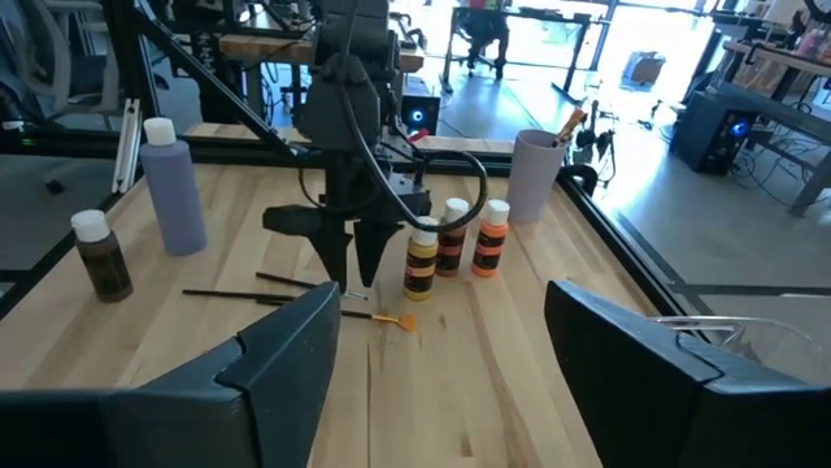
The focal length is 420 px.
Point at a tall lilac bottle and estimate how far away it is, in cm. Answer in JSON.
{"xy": [165, 151], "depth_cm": 45.5}
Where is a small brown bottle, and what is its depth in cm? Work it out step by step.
Location: (96, 242)
Edges: (83, 210), (120, 299)
Apparent size = √((120 - 83)² + (299 - 210)²) = 96 px
Physical size ≈ 10.1 cm
Depth = focal length × physical size / apparent size = 420 × 10.1 / 96 = 44.2 cm
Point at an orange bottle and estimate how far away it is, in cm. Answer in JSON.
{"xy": [495, 220], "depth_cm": 50.2}
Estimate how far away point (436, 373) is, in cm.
41.1
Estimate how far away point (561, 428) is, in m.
0.37
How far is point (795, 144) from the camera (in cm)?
304.5
